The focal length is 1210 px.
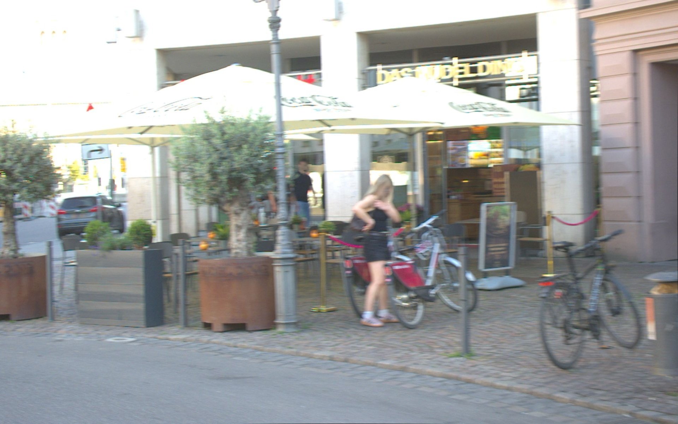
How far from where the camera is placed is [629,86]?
19.0 meters

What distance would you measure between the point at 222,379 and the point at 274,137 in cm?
357

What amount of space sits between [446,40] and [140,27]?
6.15 m

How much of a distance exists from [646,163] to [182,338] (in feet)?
30.8

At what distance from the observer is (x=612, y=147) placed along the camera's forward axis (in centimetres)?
1940

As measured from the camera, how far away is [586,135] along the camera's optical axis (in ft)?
66.6

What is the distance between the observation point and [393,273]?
1193 cm

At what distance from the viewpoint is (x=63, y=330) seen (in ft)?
44.1

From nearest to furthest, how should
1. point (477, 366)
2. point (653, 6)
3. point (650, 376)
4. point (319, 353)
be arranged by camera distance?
point (650, 376) < point (477, 366) < point (319, 353) < point (653, 6)

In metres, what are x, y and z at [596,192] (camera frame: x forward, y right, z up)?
(20.36, 4.37, 0.25)

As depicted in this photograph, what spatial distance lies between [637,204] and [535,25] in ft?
16.0

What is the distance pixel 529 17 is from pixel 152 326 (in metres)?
10.7

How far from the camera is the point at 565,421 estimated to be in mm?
8302

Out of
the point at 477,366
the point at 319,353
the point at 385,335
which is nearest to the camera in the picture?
the point at 477,366

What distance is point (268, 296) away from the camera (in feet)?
41.1

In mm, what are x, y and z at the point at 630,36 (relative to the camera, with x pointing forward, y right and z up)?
(18992, 4615, 2661)

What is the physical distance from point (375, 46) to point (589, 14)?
4473 millimetres

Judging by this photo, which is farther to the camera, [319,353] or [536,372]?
[319,353]

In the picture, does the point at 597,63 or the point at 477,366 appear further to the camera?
the point at 597,63

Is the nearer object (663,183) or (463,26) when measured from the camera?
(663,183)

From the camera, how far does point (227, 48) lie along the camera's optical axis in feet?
81.9

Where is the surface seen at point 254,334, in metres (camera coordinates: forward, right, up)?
(12.13, -0.82, -1.26)

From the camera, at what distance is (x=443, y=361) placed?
10.4 meters
